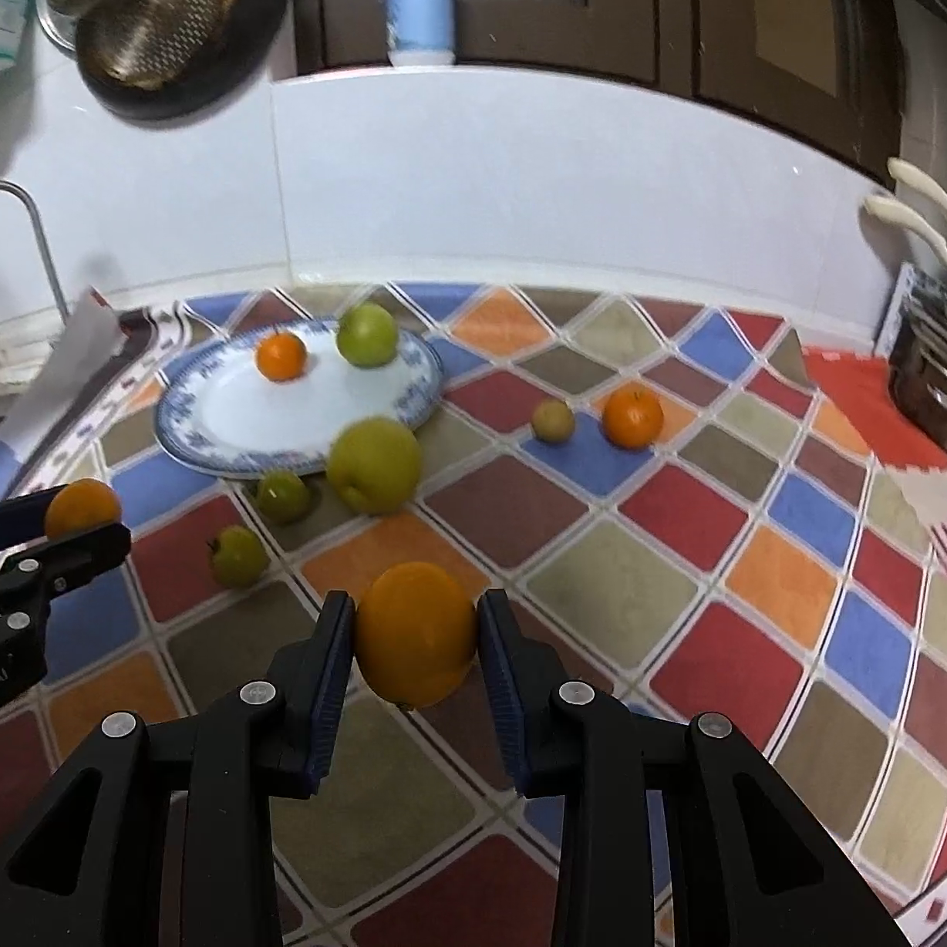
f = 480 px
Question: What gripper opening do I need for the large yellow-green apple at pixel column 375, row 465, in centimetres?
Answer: Looks like 5.0 cm.

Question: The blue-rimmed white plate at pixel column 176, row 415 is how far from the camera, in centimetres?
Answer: I'd say 31.7 cm.

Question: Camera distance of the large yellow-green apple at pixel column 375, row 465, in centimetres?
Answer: 22.8 cm, roughly.

